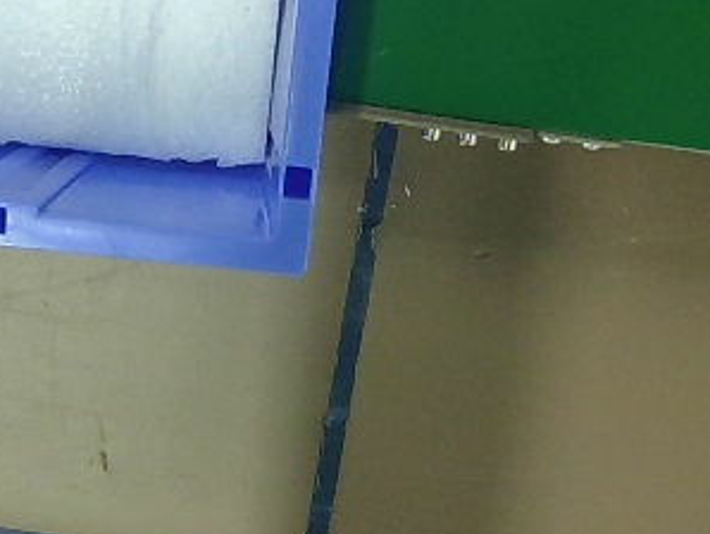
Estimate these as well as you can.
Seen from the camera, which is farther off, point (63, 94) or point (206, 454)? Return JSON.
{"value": "point (206, 454)"}

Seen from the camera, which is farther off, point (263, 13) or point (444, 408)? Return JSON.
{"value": "point (444, 408)"}

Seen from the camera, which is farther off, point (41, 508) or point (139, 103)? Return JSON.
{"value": "point (41, 508)"}

